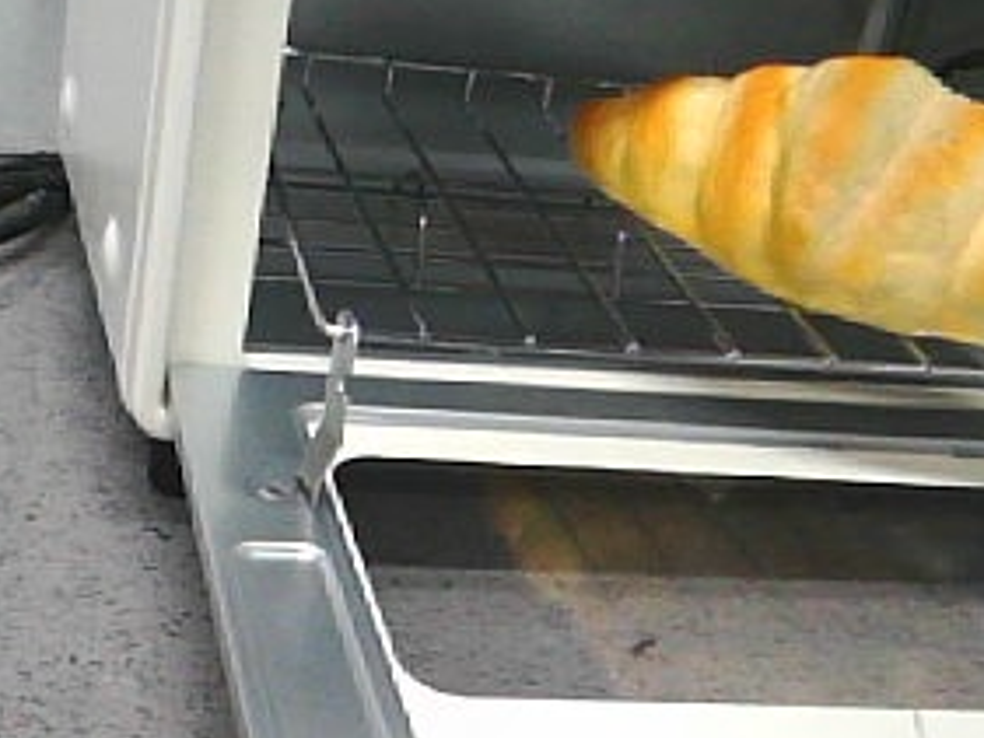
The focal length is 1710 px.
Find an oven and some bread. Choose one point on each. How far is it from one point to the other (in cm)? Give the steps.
Oven: at (625, 564), depth ≈ 42.8 cm
Bread: at (880, 197), depth ≈ 37.2 cm
Gap across the image ≈ 9.0 cm
Depth gap = 42.8 − 37.2 = 5.6 cm
Total distance = √(gap across the image² + depth gap²) = √(9.0² + 5.6²) = 10.6 cm
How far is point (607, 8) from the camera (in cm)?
60.2
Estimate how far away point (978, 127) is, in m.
0.38
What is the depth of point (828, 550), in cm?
44.8
